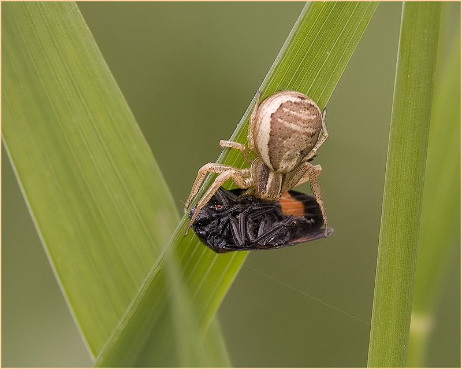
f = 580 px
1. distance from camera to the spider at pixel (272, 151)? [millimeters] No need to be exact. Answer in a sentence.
The spider at pixel (272, 151) is at a depth of 40mm.
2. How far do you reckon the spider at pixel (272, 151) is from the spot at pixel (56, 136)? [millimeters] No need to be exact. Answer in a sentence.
Taking depth into account, the spider at pixel (272, 151) and the spot at pixel (56, 136) are 14mm apart.
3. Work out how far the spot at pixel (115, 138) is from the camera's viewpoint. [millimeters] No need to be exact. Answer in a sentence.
The camera's distance to the spot at pixel (115, 138) comes out to 36mm.
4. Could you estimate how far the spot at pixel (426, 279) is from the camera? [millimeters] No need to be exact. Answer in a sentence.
The camera's distance to the spot at pixel (426, 279) comes out to 36mm.
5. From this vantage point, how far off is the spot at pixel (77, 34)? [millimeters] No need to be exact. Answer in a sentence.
From the lens, the spot at pixel (77, 34) is about 36mm away.
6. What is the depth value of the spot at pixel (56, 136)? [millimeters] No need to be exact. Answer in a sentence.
From the lens, the spot at pixel (56, 136) is about 36mm away.
